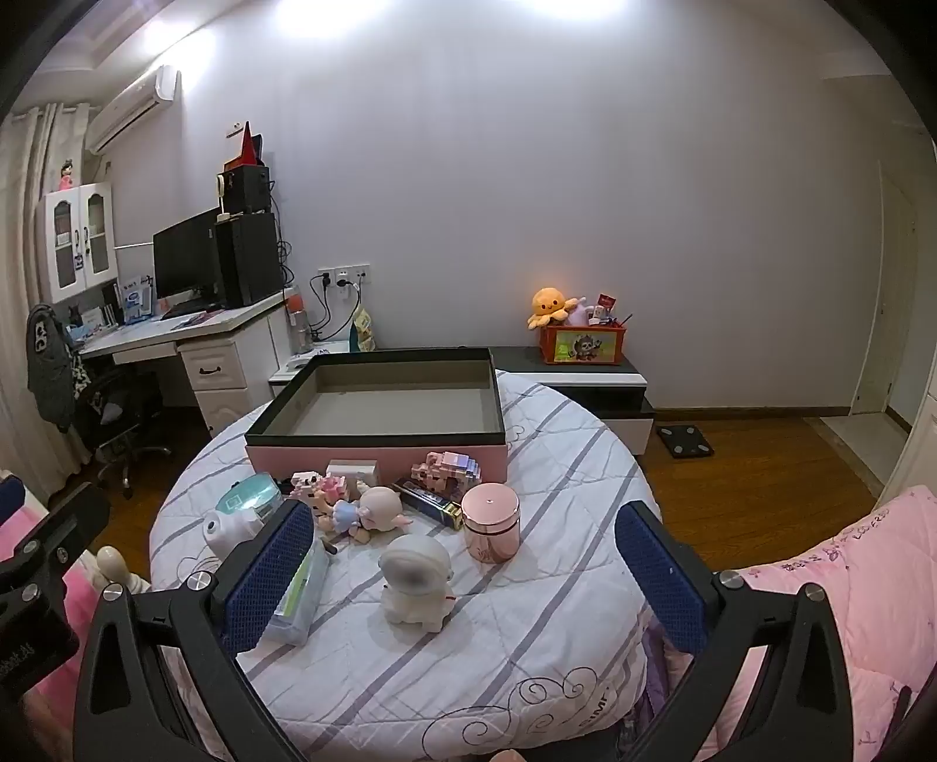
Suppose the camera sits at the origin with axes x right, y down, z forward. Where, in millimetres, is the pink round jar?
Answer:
(21, 79, 264)
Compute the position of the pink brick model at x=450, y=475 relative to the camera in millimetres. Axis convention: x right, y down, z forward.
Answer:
(-10, 66, 320)
